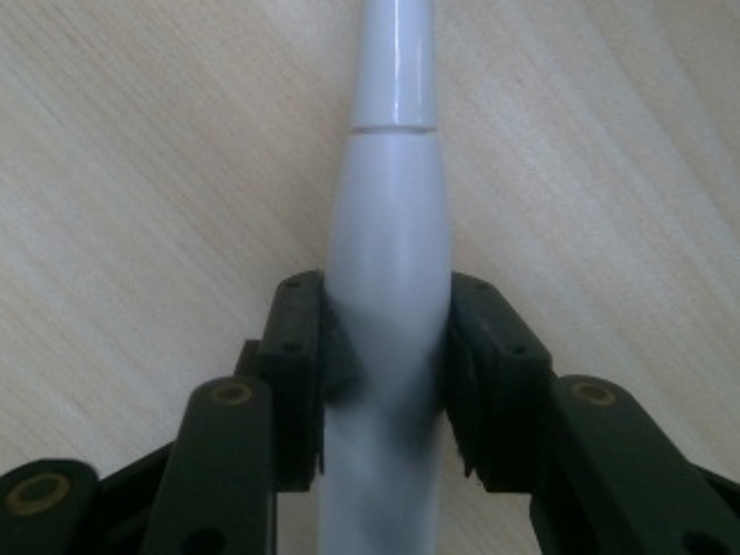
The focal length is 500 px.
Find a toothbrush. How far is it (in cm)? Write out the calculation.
Pixel: (387, 267)
Endpoints: (327, 276), (449, 278)
Size in the image = √((449 − 327)² + (278 − 276)²) = 122 px
Actual size ≈ 2.1 cm
Depth = focal length × actual size / size in the image = 500 × 2.1 / 122 = 8.6 cm
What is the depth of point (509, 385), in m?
0.07
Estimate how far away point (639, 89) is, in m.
0.11
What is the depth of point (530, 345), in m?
0.07
